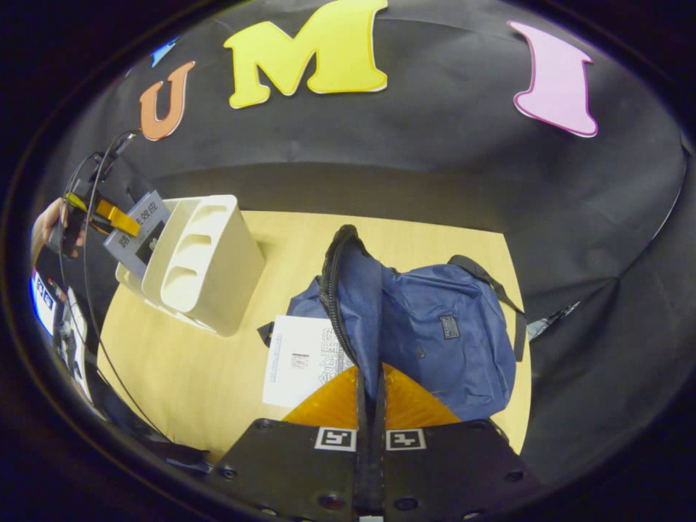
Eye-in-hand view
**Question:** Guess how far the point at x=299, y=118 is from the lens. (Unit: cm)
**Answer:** Looks like 39.8cm.

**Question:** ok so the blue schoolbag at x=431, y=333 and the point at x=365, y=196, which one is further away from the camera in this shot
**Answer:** My answer is the point at x=365, y=196.

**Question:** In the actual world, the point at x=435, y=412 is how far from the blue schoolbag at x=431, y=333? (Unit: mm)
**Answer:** Approximately 304mm.

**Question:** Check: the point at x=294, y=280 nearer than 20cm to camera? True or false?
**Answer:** false

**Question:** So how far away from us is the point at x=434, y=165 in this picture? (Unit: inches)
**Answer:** Close to 16.1in.

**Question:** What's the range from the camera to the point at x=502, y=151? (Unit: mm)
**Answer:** Roughly 329mm.

